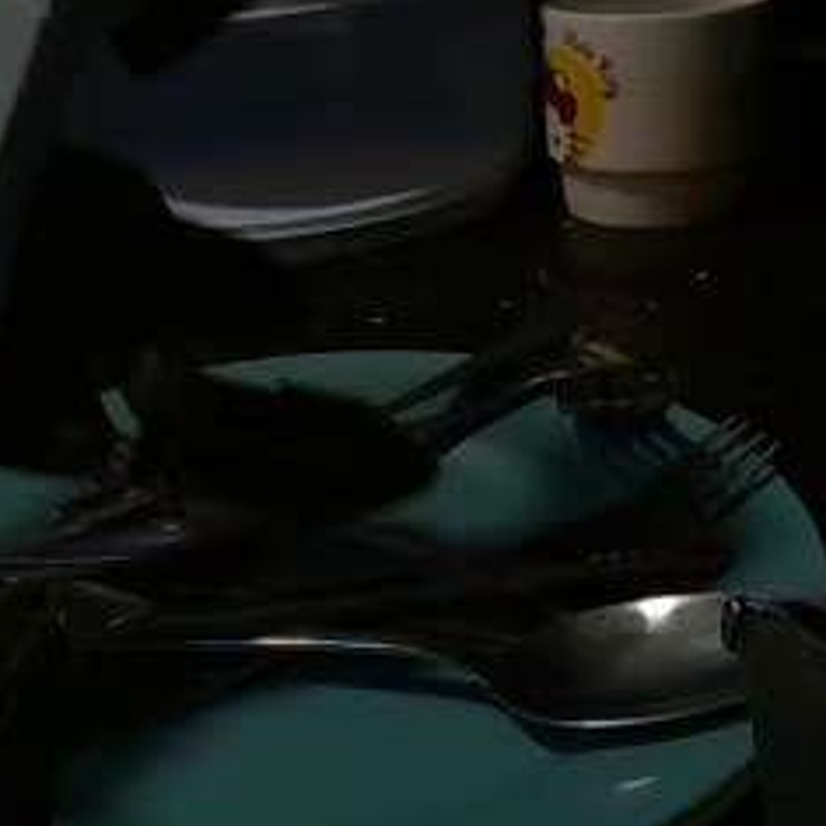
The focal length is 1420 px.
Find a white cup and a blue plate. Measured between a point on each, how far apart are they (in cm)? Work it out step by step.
White cup: pixel (652, 61), depth ≈ 50.9 cm
Blue plate: pixel (292, 813), depth ≈ 25.7 cm
Gap in the image plane ≈ 24.2 cm
Depth gap = 50.9 - 25.7 = 25.2 cm
Distance = √(gap in the image plane² + depth gap²) = √(24.2² + 25.2²) = 34.9 cm
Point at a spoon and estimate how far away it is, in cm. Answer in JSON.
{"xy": [642, 659], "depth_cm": 25.3}
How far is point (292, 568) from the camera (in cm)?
31.3
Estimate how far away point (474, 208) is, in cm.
57.4
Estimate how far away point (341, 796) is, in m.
0.259
